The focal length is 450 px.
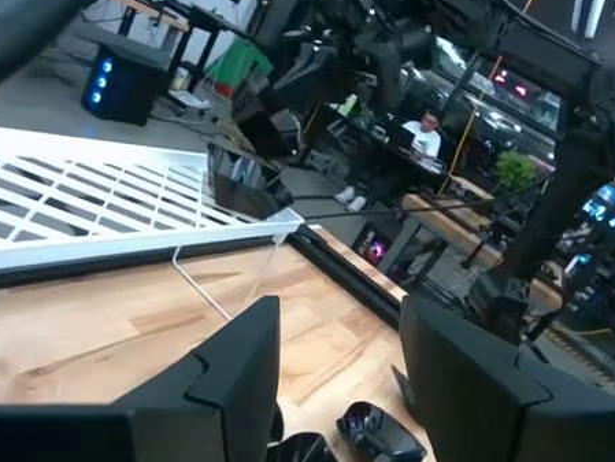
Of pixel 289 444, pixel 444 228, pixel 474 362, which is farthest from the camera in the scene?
pixel 444 228

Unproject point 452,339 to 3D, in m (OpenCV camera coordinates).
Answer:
(0.026, 0.019, 0.079)

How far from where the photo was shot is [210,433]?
5.2 centimetres

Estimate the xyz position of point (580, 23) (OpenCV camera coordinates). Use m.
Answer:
(2.216, -1.681, 3.635)

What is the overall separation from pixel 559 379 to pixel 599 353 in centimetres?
371.4

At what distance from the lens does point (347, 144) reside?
4600 millimetres

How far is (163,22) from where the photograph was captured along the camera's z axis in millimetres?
3702

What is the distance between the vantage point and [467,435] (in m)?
0.07

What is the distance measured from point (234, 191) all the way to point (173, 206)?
6.3cm

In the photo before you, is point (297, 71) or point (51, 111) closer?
point (297, 71)

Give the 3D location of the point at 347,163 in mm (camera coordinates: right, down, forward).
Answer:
(405, -685, 4580)

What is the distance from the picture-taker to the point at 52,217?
11.14 inches

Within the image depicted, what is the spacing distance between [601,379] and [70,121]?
4025 mm

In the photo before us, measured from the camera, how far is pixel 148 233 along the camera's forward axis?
1.035ft

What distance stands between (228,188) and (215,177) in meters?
0.01

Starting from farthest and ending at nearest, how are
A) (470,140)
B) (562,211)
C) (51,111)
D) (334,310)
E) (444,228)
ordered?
(470,140), (51,111), (444,228), (334,310), (562,211)

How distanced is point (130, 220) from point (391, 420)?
0.34 m

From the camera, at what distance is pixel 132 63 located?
3340 millimetres

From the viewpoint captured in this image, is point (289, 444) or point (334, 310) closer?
point (289, 444)

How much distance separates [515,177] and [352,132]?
7.384 feet

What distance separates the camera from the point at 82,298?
44.8cm

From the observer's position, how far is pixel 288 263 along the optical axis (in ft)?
2.51

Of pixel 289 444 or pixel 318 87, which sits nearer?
pixel 289 444
